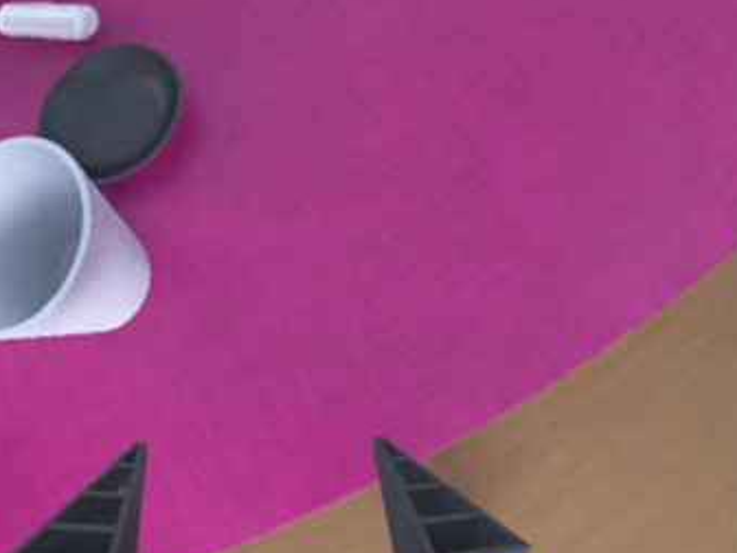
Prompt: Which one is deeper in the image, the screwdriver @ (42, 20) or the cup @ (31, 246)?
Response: The screwdriver.

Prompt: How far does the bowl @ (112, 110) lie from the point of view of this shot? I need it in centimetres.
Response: 26.9 centimetres.

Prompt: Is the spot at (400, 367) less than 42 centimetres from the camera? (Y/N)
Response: Y.

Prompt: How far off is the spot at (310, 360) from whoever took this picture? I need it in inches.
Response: 9.8 inches.

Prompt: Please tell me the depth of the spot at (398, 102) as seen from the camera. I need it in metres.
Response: 0.277 metres.

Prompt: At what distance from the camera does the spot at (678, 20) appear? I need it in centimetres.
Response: 29.9 centimetres.

